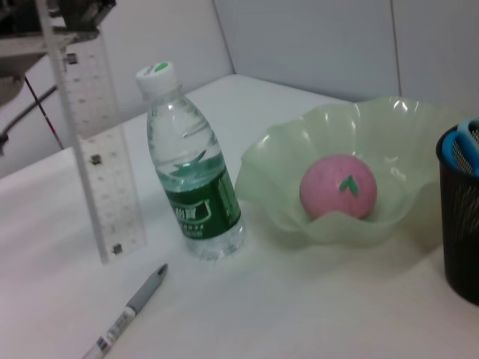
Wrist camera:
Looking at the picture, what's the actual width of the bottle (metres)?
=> Best guess: 0.059 m.
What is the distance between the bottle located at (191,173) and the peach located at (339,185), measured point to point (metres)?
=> It comes to 0.126 m.
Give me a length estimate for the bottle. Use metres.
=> It comes to about 0.182 m.
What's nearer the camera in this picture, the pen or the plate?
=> The pen is closer to the camera.
